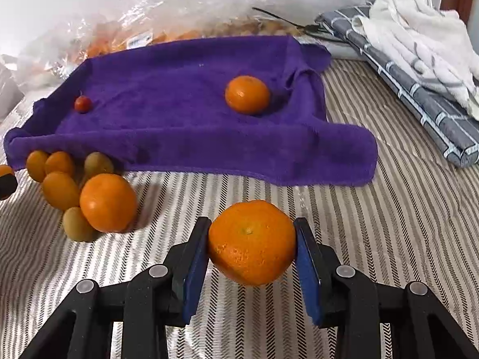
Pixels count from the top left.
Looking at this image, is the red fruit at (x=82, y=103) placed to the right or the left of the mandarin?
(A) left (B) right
A
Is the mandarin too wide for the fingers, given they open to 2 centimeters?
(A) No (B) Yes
B
